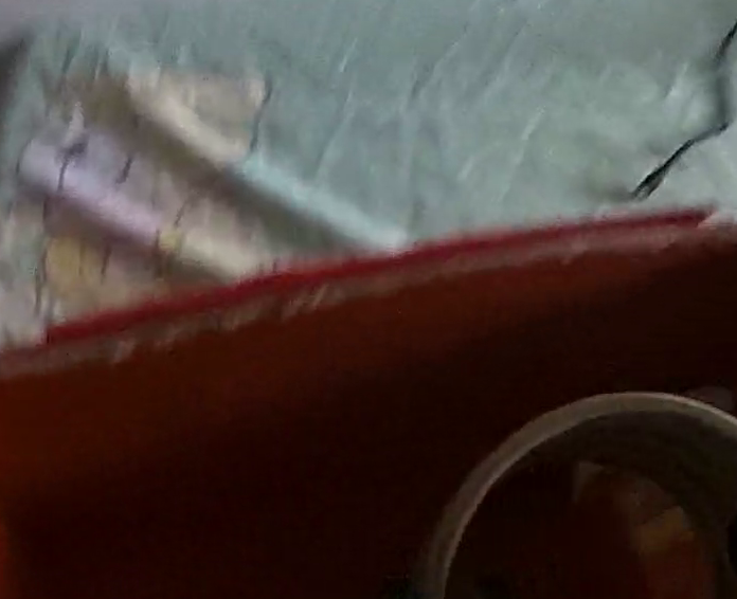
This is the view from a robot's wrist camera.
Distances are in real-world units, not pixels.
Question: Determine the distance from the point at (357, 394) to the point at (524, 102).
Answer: roughly 28.1 centimetres

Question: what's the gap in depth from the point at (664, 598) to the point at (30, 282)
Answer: About 14.7 centimetres further away.

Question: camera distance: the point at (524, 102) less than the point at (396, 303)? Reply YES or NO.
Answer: NO

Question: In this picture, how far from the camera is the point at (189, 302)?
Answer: The depth is 19.2 centimetres.

